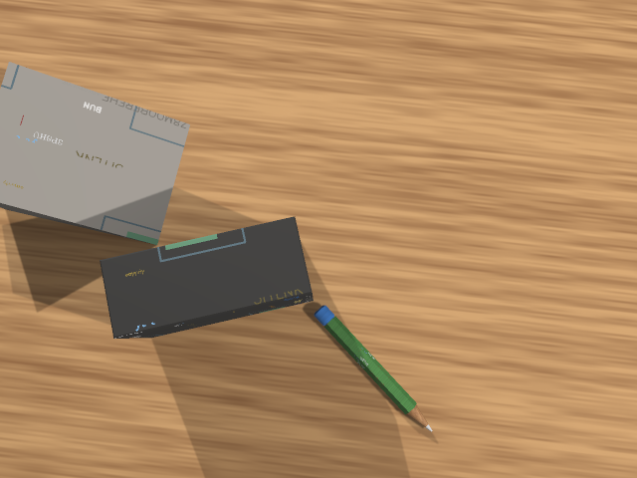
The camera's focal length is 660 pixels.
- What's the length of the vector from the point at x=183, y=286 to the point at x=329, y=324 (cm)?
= 10.6
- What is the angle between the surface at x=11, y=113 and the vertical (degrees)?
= 65
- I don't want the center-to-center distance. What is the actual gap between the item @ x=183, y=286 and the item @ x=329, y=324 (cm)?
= 0.6
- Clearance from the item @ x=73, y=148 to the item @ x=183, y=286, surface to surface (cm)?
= 1.6
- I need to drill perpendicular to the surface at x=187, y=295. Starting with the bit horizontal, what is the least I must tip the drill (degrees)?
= 90
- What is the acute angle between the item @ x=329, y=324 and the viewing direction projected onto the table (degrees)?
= 43
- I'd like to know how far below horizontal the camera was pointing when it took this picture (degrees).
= 82
